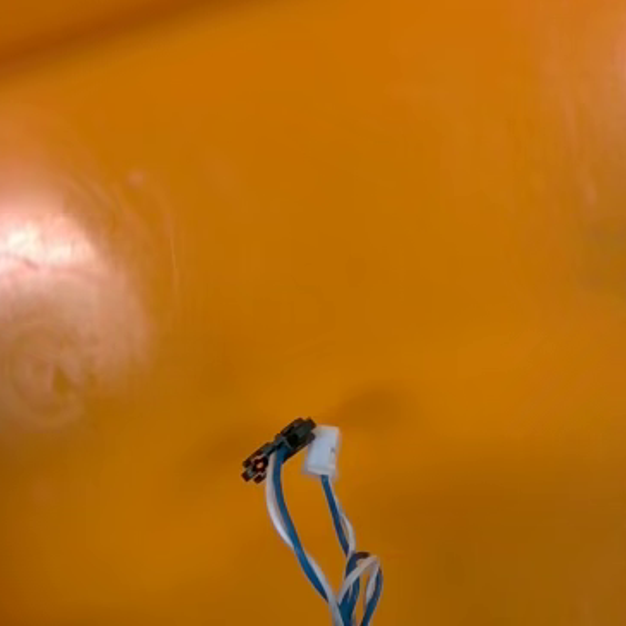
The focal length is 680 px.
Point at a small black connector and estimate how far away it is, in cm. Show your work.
Location: (294, 435)
Edge pixels: (243, 478), (312, 421)
Size in the image = √((312 − 243)² + (478 − 421)²) = 89 px
Actual size ≈ 1.8 cm
Depth = focal length × actual size / size in the image = 680 × 1.8 / 89 = 13.8 cm
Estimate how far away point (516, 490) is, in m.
0.13
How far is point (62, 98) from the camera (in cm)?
12.4
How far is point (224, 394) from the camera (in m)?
0.13
